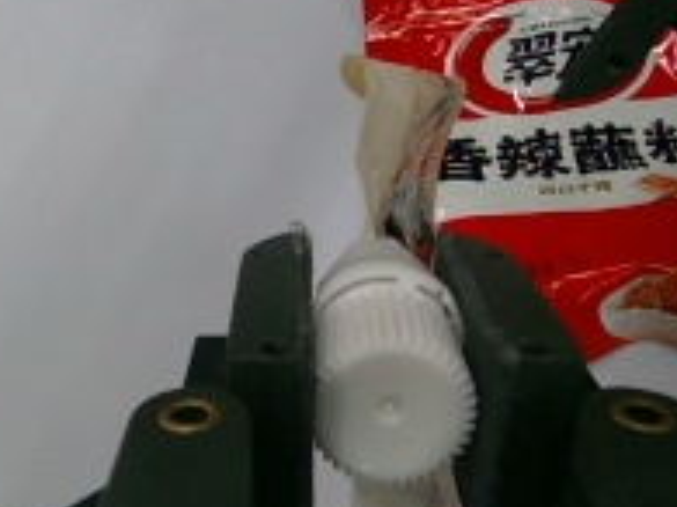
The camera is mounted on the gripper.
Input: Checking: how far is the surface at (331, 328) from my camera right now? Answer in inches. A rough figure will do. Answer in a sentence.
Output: In this image, the depth of the surface at (331, 328) is roughly 4 in.
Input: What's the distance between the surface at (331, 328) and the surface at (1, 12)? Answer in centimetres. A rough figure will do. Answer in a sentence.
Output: Measured in 3D, the distance from the surface at (331, 328) to the surface at (1, 12) is 37 cm.
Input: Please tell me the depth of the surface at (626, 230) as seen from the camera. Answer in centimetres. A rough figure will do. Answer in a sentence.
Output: The surface at (626, 230) is at a depth of 27 cm.
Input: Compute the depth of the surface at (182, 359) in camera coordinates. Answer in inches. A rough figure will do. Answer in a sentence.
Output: In this image, the depth of the surface at (182, 359) is roughly 11 in.
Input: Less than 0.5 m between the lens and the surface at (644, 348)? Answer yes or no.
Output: yes
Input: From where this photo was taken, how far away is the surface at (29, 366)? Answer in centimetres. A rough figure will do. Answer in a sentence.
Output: Relative to the camera, the surface at (29, 366) sits at a depth of 29 cm.
